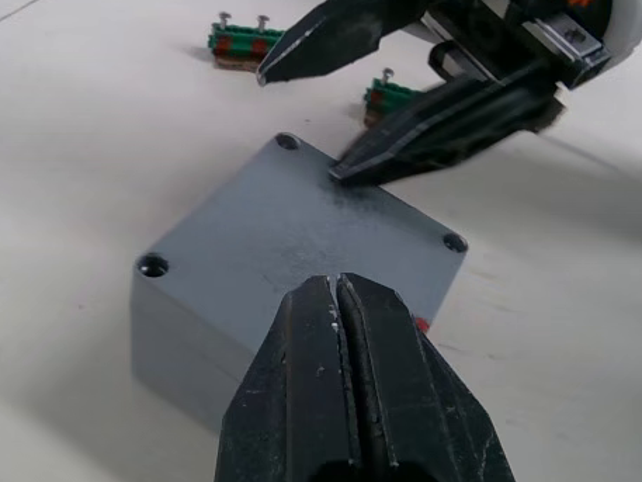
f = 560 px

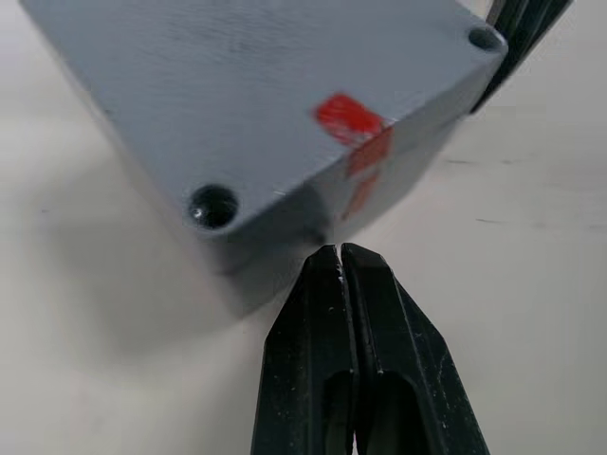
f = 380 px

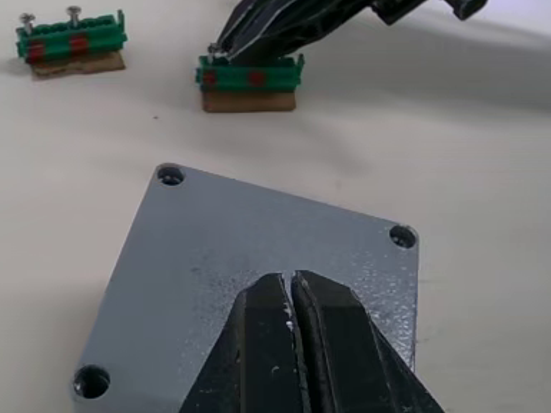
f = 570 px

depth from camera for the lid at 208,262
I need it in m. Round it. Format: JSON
{"answer_m": 0.14}
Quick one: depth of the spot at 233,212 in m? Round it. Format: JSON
{"answer_m": 0.15}
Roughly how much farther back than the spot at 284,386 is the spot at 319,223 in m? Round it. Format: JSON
{"answer_m": 0.09}
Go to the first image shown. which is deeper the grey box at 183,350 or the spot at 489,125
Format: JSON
{"answer": "spot at 489,125"}
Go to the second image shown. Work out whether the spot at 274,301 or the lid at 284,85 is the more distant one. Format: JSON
{"answer": "spot at 274,301"}
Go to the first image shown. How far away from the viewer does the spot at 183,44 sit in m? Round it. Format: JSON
{"answer_m": 0.28}
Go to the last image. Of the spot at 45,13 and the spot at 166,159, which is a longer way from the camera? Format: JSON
{"answer": "spot at 45,13"}
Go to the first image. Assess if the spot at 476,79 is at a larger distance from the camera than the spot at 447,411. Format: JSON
{"answer": true}
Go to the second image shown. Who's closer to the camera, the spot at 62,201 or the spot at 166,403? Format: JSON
{"answer": "spot at 166,403"}
